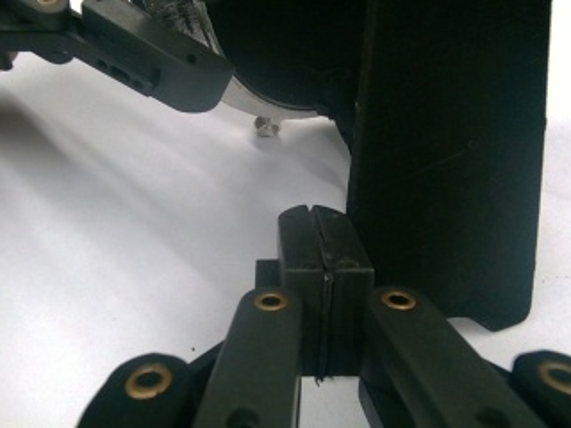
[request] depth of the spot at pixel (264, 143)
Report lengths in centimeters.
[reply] Approximately 17.7 cm.
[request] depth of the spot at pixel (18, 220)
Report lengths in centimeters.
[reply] Approximately 15.4 cm.
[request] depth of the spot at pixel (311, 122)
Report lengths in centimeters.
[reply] Approximately 18.4 cm.
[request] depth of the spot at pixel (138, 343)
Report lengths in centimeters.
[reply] Approximately 12.6 cm.
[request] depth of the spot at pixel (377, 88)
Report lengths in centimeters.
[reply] Approximately 10.3 cm.
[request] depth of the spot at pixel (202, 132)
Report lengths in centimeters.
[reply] Approximately 18.1 cm.
